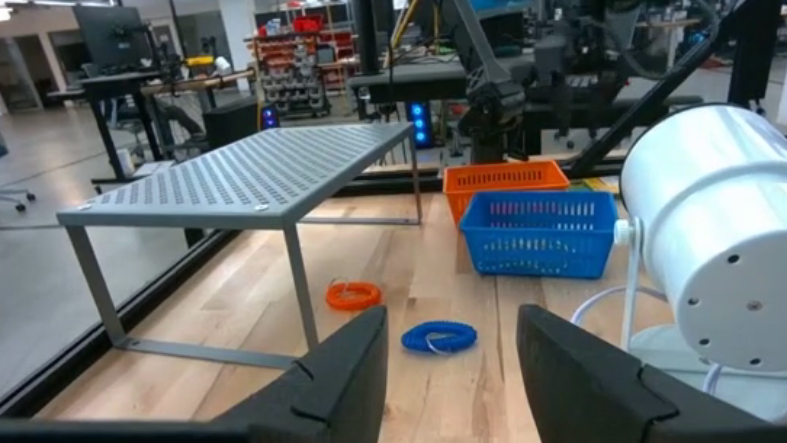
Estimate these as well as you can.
Question: Relative to where the hand is now, is the grey perforated stand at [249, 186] left or right?
[A] left
[B] right
Answer: A

